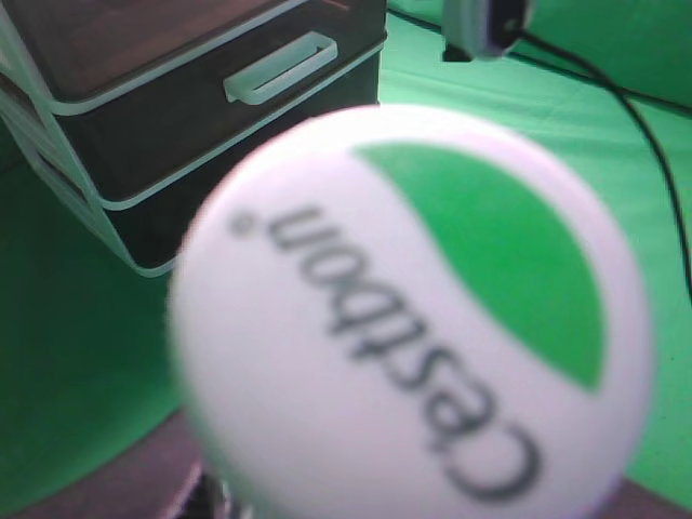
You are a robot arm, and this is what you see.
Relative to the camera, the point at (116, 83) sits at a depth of 36 centimeters.
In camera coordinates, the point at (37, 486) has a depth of 38 centimeters.
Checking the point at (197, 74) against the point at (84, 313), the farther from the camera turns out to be the point at (84, 313).
